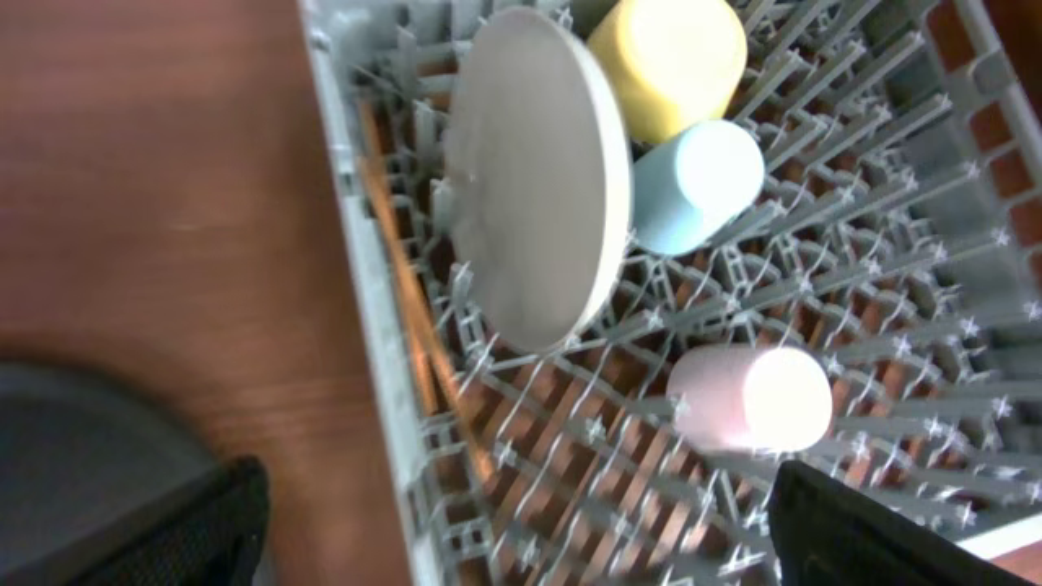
Given the yellow bowl at 668,43 and the pale round cup at 751,393, the farther one from the lens is the yellow bowl.
The real width of the pale round cup at 751,393 is roughly 61 mm.
